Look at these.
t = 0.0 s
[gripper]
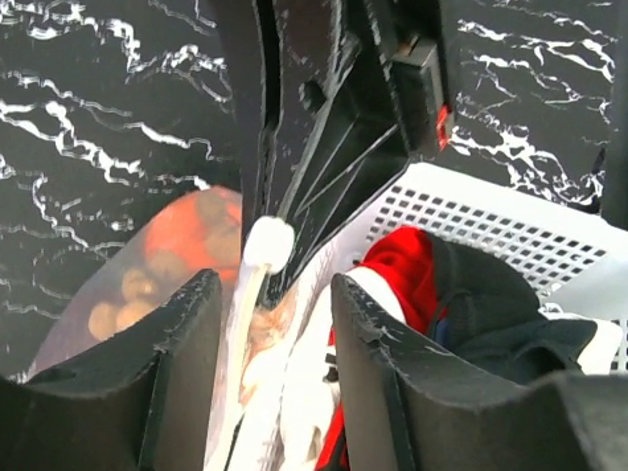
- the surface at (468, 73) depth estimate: 53.2 cm
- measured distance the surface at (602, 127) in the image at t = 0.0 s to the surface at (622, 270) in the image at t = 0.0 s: 21.0 cm
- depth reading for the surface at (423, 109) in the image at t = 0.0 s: 17.4 cm
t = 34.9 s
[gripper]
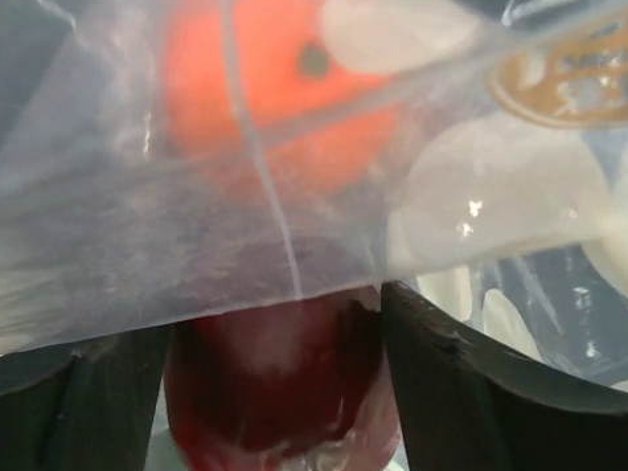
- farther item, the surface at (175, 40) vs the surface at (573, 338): the surface at (573, 338)
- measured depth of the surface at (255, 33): 18.5 cm
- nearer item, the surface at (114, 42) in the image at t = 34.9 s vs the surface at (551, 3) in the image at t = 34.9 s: the surface at (114, 42) in the image at t = 34.9 s
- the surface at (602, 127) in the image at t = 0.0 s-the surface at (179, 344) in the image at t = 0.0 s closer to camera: the surface at (179, 344) in the image at t = 0.0 s
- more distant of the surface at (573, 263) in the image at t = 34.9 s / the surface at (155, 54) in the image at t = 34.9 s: the surface at (573, 263) in the image at t = 34.9 s
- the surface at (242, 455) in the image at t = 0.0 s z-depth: 29.6 cm
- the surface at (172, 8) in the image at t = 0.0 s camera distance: 51.1 cm
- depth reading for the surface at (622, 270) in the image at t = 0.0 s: 38.7 cm
